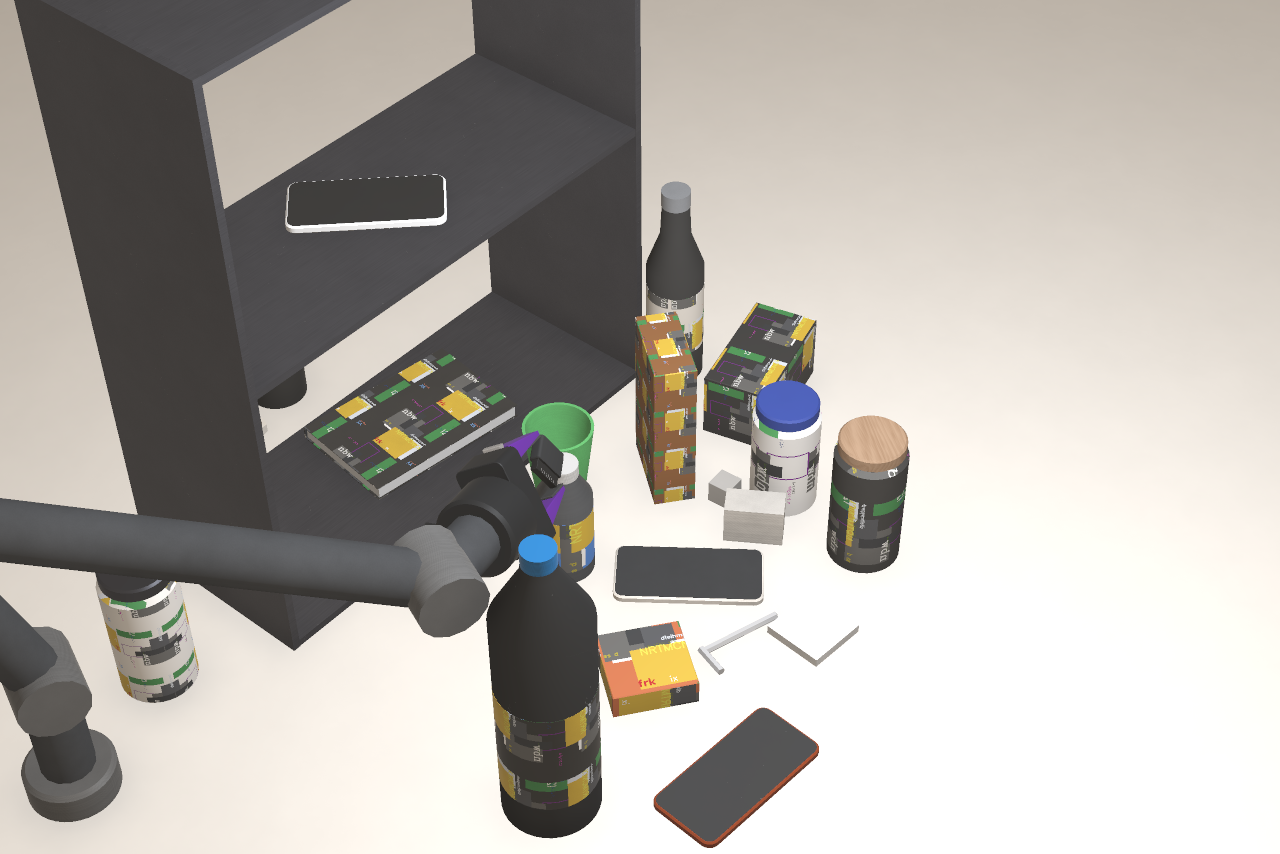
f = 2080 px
Measure the straight-line distance from the block at pixel (754,516) to the hex key at pixel (731,638).
around 0.13 m

For this image, determine the depth of the block at pixel (754,516).
around 2.00 m

Give me the depth of the jar at pixel (867,494).
around 1.92 m

What's nearer the camera in this picture, the point at (1277,256) or the point at (426,105)?
the point at (426,105)

What is the depth value of the hex key at pixel (731,638)?
around 1.93 m

Calculate the distance from the jar at pixel (867,494) to the point at (1277,256).
around 0.72 m

